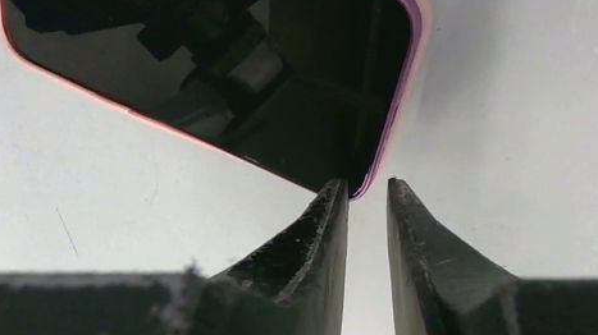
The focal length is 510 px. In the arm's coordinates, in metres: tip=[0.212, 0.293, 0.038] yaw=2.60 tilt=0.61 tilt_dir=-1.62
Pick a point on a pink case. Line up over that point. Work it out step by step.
Pink case: at (419, 30)
Going straight down, the gripper lands at: (383, 160)
Error right in the image ≈ 0.011 m
Error up in the image ≈ 0.043 m
Image right, in the arm's axes = (cos(yaw), sin(yaw)) = (cos(2.60), sin(2.60)) = (-0.857, 0.516)
Image up, in the arm's axes = (-sin(yaw), cos(yaw)) = (-0.516, -0.857)
Move = error right · image right + error up · image up = 0.011 · (-0.857, 0.516) + 0.043 · (-0.516, -0.857) = (-0.032, -0.031) m
Target = tip + move = (0.212, 0.293) + (-0.032, -0.031) = (0.180, 0.262) m
Distance to move = √((-0.032)² + (-0.031)²) = 0.045 m
Lined up before moving (within 0.02 m)? 0.045 ≥ 0.02, so no
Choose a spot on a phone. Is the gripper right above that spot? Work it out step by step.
Phone: at (200, 17)
Going straight down, the gripper lands at: (383, 160)
Error right in the image ≈ -0.060 m
Error up in the image ≈ 0.044 m
Image right, in the arm's axes = (cos(yaw), sin(yaw)) = (cos(2.60), sin(2.60)) = (-0.857, 0.516)
Image up, in the arm's axes = (-sin(yaw), cos(yaw)) = (-0.516, -0.857)
Move = error right · image right + error up · image up = -0.060 · (-0.857, 0.516) + 0.044 · (-0.516, -0.857) = (0.029, -0.069) m
Target = tip + move = (0.212, 0.293) + (0.029, -0.069) = (0.241, 0.224) m
Distance to move = √(0.029² + (-0.069)²) = 0.075 m
Lined up (within 0.02 m)? 0.075 ≥ 0.02, so no
